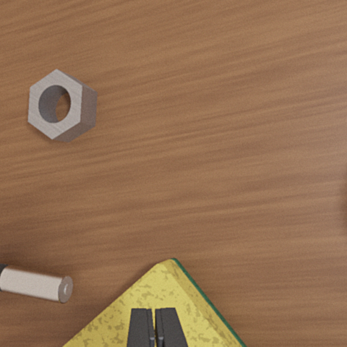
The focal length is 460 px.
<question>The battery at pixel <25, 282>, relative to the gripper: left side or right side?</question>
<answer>left</answer>
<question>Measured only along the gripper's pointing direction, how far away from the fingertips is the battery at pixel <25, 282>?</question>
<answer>About 12.6 centimeters.</answer>
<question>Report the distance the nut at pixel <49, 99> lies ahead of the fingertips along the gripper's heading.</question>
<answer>17.5 centimeters from the fingertips.</answer>
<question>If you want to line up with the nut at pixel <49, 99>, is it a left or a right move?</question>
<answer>Should be left.</answer>
